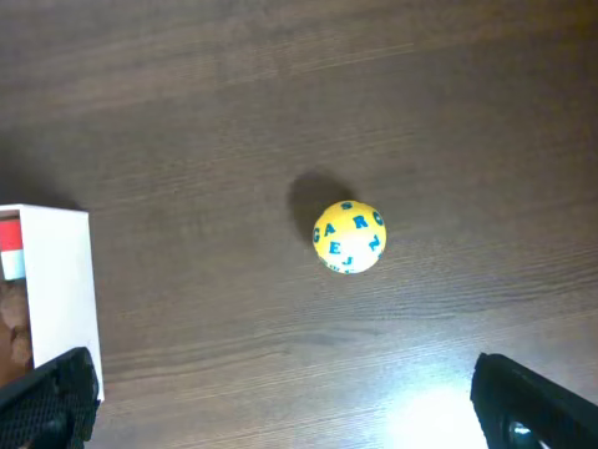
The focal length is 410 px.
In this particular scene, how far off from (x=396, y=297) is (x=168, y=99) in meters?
0.304

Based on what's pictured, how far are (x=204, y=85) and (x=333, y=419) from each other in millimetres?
358

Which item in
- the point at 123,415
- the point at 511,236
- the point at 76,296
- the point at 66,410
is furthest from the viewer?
the point at 511,236

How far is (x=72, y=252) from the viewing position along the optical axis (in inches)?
14.01

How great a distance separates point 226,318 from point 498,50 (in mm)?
395

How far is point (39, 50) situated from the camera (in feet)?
1.299

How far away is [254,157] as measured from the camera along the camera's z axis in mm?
405

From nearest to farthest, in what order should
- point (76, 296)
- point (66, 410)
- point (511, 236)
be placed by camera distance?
point (66, 410), point (76, 296), point (511, 236)

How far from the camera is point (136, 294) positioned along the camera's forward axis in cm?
39.5

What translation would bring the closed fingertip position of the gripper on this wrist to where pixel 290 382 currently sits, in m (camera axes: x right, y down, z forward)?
(-0.006, 0.122, 0.306)

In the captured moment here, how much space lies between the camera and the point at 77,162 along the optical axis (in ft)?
1.296

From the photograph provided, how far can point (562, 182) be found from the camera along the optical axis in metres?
0.423

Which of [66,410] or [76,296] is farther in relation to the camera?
[76,296]

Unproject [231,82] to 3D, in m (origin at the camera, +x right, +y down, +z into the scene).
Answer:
(-0.069, -0.143, 0.406)

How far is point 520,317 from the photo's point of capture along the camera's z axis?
0.416 m

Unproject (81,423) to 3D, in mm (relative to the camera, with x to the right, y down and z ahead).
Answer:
(-48, 44, 87)

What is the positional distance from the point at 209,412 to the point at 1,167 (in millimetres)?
318

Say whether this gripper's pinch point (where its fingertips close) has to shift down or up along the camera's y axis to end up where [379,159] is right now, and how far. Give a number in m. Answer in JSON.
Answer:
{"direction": "up", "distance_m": 0.101}

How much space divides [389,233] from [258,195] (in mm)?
137

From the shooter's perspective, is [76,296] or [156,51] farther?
[156,51]

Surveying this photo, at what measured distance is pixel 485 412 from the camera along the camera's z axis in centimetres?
9.2

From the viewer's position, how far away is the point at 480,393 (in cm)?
9.4

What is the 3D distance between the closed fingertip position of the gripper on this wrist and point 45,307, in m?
0.292

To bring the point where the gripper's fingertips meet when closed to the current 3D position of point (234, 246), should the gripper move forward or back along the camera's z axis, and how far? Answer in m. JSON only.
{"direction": "forward", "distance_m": 0.307}

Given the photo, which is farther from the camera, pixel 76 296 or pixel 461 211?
pixel 461 211

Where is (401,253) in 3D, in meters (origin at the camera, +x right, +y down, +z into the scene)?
(0.104, 0.030, 0.411)

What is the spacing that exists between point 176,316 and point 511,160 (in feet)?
1.234
